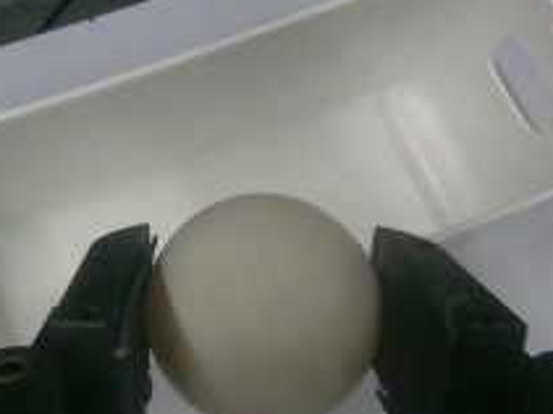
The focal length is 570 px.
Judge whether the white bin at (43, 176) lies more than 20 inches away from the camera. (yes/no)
no

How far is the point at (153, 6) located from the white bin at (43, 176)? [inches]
About 5.4 inches.

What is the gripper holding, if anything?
It is holding a round, off-white ball.

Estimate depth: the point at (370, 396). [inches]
10.4 inches.

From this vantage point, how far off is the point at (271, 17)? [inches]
It's roughly 12.9 inches from the lens.

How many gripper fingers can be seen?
Two gripper fingers can be seen.

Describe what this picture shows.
A dark gripper holds a pale ball between its fingers, with a white bin that has a slot-shaped handle hole behind it.

